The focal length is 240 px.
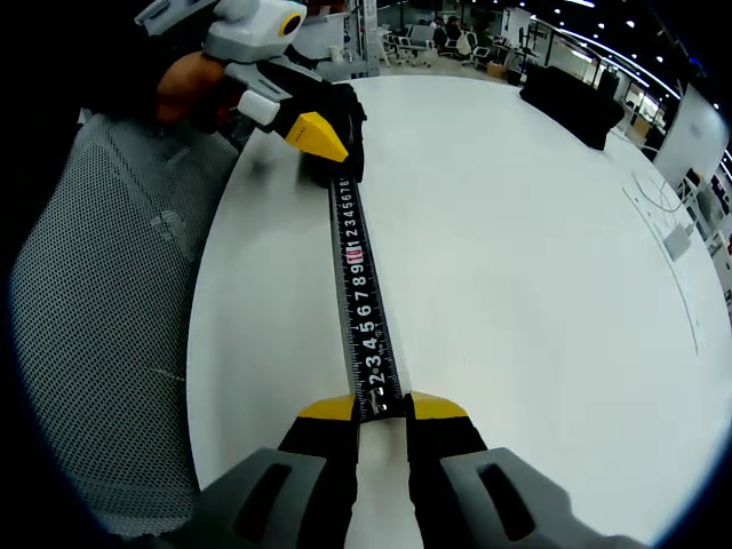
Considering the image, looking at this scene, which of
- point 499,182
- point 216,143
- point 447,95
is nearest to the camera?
point 499,182

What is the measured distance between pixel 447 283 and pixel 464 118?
28.3 cm

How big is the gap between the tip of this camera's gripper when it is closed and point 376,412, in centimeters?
1.7

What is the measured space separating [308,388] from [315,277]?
7.5 cm

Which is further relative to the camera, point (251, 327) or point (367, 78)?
point (367, 78)

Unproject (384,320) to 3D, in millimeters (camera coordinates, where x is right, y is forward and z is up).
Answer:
(5, 136, -22)

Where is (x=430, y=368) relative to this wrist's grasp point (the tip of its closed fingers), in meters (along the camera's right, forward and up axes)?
(0.028, 0.006, 0.011)

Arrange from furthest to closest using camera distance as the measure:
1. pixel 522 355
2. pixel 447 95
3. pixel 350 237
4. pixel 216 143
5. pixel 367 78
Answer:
pixel 367 78, pixel 447 95, pixel 216 143, pixel 350 237, pixel 522 355

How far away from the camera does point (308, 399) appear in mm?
126

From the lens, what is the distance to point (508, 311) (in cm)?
14.4

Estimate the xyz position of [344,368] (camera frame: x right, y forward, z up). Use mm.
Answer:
(-18, 134, -51)

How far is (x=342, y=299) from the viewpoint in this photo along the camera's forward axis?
146 mm

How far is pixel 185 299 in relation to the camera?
180 millimetres

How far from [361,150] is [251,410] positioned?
215 mm

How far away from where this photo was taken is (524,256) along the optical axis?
16.3 cm

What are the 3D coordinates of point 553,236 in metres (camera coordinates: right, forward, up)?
(0.159, 0.172, 0.041)

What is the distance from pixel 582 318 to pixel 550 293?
0.122 ft

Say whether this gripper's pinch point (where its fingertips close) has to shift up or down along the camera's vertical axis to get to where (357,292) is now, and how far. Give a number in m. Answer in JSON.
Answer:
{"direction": "up", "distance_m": 0.055}

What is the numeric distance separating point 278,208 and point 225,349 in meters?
0.130

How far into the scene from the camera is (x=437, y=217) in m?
0.185

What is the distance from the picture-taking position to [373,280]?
14.9 cm

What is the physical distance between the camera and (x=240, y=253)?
180 millimetres

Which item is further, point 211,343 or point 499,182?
point 499,182

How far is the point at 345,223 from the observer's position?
0.567ft

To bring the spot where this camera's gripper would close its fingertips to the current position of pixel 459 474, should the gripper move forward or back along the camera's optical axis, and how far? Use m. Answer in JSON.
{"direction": "back", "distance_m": 0.078}

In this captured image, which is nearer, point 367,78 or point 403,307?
point 403,307
